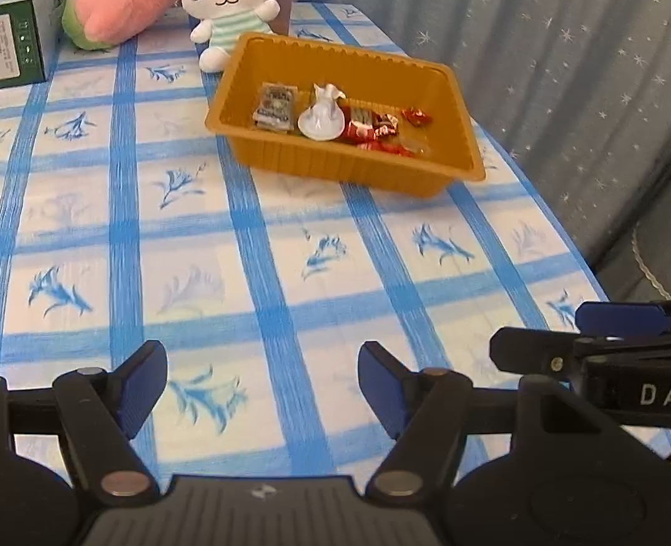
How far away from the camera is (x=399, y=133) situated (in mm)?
532

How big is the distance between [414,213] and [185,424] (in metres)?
0.30

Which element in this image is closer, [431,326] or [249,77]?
[431,326]

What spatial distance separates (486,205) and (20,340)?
18.88 inches

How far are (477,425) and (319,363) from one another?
10.55 inches

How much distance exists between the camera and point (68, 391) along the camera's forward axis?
0.266ft

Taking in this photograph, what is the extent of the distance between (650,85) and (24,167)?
4.456ft

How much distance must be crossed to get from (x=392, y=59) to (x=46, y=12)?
0.48 m

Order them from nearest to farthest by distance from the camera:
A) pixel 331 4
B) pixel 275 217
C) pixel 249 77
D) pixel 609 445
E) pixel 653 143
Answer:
pixel 609 445, pixel 275 217, pixel 249 77, pixel 331 4, pixel 653 143

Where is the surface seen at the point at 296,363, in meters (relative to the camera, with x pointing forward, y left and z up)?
(0.349, 0.029, -0.069)

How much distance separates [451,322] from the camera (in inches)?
15.72

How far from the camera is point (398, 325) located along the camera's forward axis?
1.273 ft

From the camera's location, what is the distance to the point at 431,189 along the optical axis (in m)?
0.47

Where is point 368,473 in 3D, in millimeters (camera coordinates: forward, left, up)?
(308, -27, -141)

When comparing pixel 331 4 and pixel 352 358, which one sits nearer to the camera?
pixel 352 358

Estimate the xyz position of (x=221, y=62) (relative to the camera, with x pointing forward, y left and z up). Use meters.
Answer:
(0.541, 0.141, 0.269)

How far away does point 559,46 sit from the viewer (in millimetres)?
915

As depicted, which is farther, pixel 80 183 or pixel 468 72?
pixel 468 72

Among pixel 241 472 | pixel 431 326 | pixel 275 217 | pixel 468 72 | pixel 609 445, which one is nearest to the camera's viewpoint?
pixel 609 445

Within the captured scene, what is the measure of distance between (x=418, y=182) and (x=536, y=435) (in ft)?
1.34

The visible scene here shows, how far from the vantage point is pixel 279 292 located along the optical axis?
15.19 inches

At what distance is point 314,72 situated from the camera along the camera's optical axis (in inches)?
21.40

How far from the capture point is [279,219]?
1.422ft
